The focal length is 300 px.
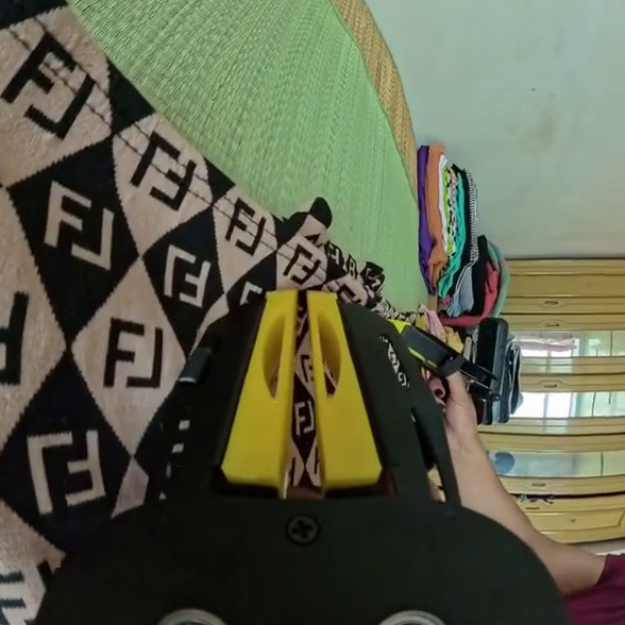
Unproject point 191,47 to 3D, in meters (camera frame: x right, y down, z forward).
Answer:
(-0.074, -0.164, 0.129)

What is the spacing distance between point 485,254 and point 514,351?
0.548 m

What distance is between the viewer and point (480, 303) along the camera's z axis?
1.446 m

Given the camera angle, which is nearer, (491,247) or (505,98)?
(505,98)

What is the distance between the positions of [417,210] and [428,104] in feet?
1.276

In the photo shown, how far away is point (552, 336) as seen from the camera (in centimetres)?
163.2

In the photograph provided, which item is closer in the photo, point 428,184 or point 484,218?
point 428,184

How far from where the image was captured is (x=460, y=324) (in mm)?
1526

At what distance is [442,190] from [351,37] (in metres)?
0.685

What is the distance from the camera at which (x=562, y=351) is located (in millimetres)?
1585

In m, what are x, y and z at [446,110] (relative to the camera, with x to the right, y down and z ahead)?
(0.477, -0.701, 0.830)

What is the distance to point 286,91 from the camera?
0.231m

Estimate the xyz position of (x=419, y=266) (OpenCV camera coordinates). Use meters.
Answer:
(0.362, -0.155, 0.958)

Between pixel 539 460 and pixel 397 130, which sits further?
pixel 539 460

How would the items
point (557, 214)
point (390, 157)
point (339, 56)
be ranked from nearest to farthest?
point (339, 56), point (390, 157), point (557, 214)

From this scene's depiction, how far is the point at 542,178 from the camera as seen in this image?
1.026m

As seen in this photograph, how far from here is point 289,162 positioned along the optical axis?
0.246m

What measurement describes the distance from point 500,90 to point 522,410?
1.891m

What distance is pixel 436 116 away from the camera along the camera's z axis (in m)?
0.873

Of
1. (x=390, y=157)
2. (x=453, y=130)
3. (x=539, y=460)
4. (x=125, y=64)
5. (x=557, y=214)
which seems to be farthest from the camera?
(x=539, y=460)

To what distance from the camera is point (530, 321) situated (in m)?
1.690

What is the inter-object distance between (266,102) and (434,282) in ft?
3.338

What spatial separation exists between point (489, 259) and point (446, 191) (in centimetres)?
73.6
